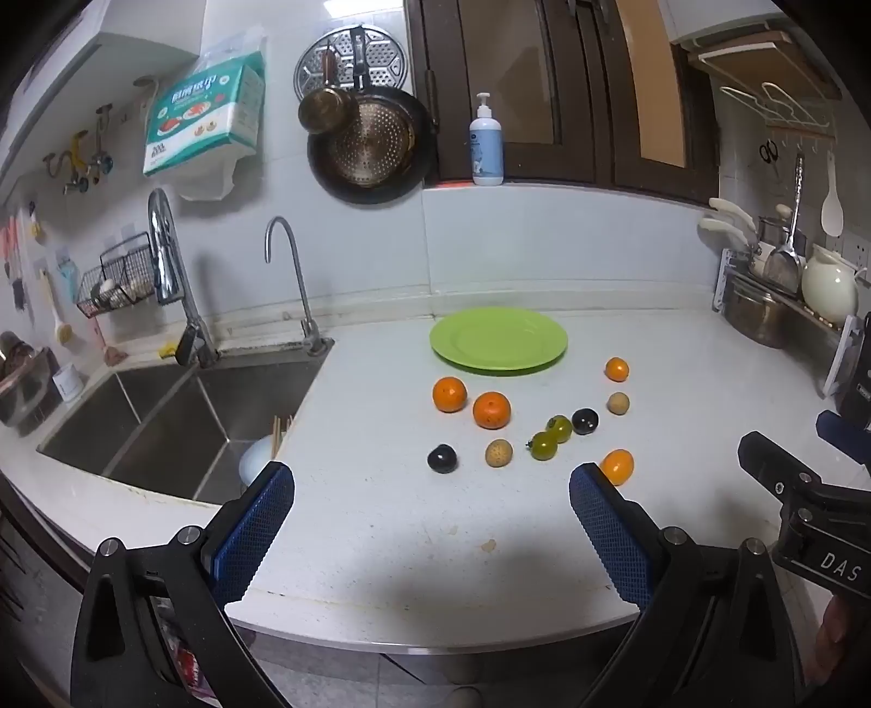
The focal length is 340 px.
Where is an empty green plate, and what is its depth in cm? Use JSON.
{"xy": [498, 338], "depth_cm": 53.7}
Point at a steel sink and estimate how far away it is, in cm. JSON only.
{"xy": [164, 425], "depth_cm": 48.7}
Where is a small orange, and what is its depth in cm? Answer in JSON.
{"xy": [617, 370], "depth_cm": 40.4}
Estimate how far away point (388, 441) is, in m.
0.358
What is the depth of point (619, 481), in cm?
26.2
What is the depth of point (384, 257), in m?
0.603
